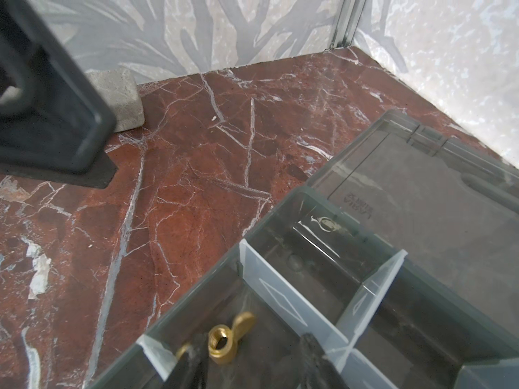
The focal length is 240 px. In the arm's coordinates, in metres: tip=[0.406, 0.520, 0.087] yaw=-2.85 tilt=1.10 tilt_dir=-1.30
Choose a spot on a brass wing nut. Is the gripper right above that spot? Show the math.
Brass wing nut: at (225, 336)
Going straight down, the gripper lands at: (243, 363)
Error right in the image ≈ -0.011 m
Error up in the image ≈ 0.012 m
Image right, in the arm's axes = (cos(yaw), sin(yaw)) = (cos(-2.85), sin(-2.85)) = (-0.958, -0.287)
Image up, in the arm's axes = (-sin(yaw), cos(yaw)) = (0.287, -0.958)
Move = error right · image right + error up · image up = -0.011 · (-0.958, -0.287) + 0.012 · (0.287, -0.958) = (0.014, -0.008) m
New position = tip + move = (0.406, 0.520) + (0.014, -0.008) = (0.420, 0.512) m
Distance to move = √(0.014² + (-0.008)²) = 0.016 m
Lined up (within 0.02 m)? 0.016 < 0.02, so yes
